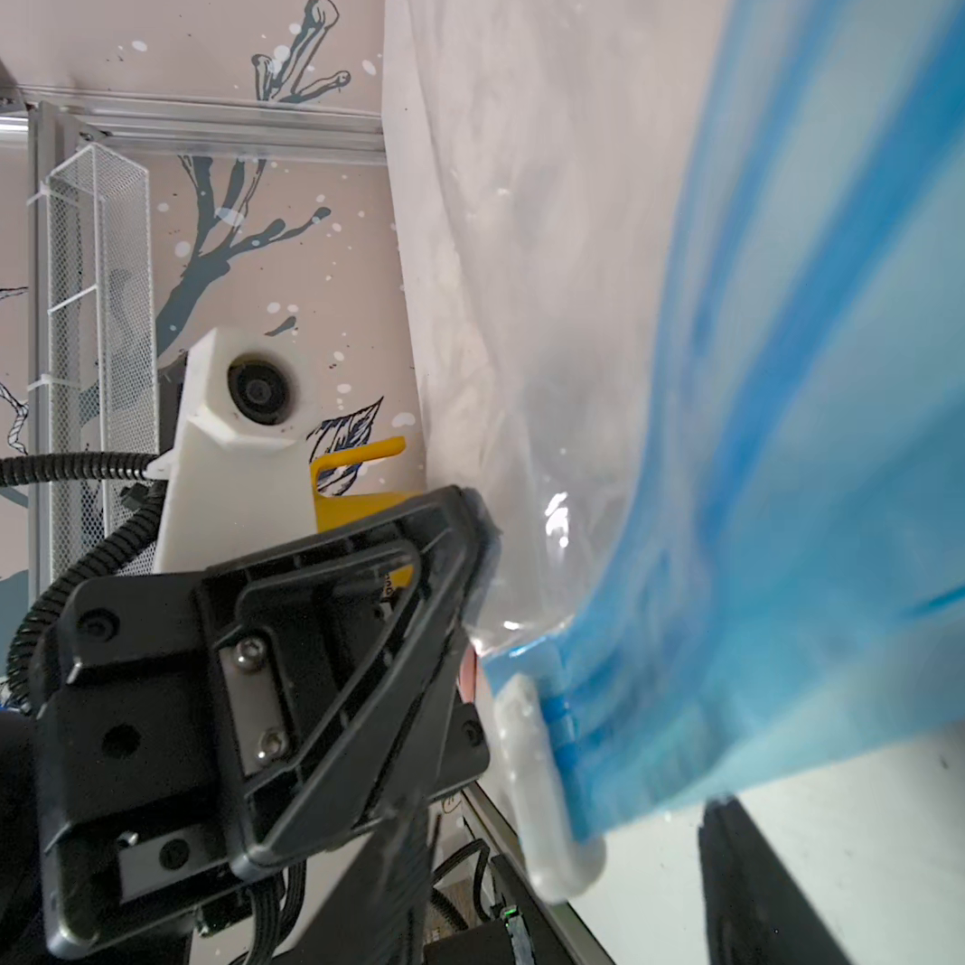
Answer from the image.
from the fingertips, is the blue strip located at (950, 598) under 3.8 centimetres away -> No
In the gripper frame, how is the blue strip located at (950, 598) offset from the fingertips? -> Right 5.9 centimetres, up 3.1 centimetres, forward 1.3 centimetres
